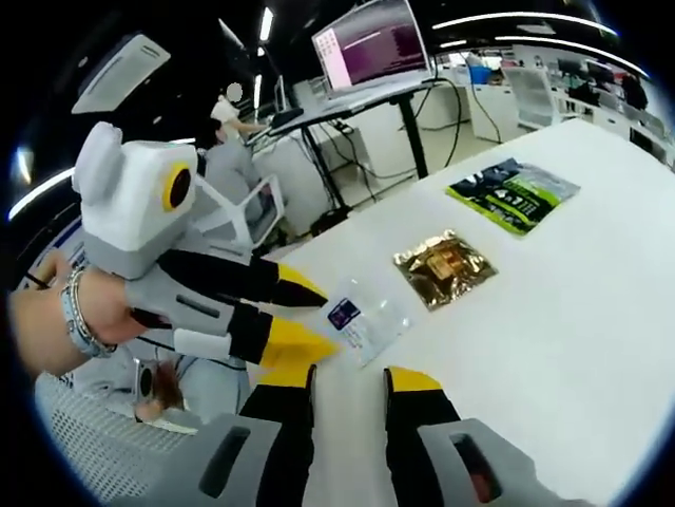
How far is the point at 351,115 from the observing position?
10.71 inches

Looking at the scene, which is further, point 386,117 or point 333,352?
point 386,117

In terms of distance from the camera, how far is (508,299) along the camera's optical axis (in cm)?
12.4

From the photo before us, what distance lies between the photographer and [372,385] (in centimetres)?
12.2

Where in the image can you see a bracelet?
[74,312]

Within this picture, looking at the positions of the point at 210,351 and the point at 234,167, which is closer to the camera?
the point at 210,351

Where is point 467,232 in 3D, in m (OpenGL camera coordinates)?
(0.104, 0.029, -0.181)

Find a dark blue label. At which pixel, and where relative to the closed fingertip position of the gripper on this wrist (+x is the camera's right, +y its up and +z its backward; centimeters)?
(343, 313), offset (-1.8, 1.8, -4.2)

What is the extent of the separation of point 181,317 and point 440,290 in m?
0.162

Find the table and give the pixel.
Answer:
[591, 317]

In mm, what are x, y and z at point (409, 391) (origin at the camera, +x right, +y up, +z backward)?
(24, -53, -80)

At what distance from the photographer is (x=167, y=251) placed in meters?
0.106

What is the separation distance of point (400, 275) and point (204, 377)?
1.886ft

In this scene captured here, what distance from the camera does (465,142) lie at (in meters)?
2.135

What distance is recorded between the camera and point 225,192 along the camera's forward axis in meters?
0.958

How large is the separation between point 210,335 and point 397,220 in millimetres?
200

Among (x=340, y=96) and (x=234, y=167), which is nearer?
(x=340, y=96)

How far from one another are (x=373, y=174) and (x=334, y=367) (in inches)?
69.78

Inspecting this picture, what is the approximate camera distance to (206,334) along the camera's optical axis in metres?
0.090

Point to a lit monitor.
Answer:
(371, 42)

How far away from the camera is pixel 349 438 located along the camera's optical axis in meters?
0.100

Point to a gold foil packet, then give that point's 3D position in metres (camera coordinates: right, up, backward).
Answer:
[445,268], at (0.073, -0.003, -0.163)
